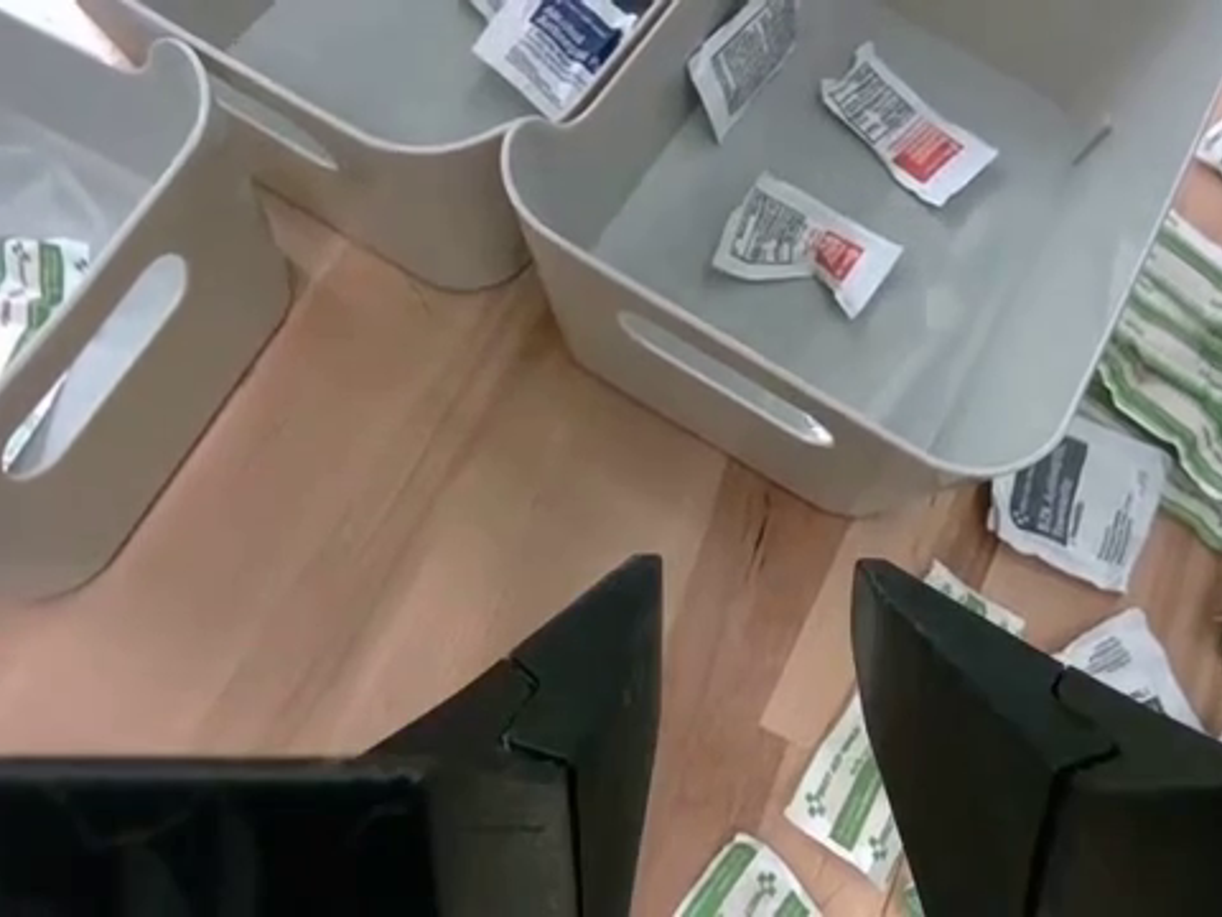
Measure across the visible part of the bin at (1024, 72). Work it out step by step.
Physical span ≈ 14.2 cm
Edges: (535, 257), (1144, 257)
Span in the image = 1144 - 535 = 609 px
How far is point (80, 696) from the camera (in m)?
0.21
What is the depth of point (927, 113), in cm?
28.8
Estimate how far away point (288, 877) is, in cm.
3.6
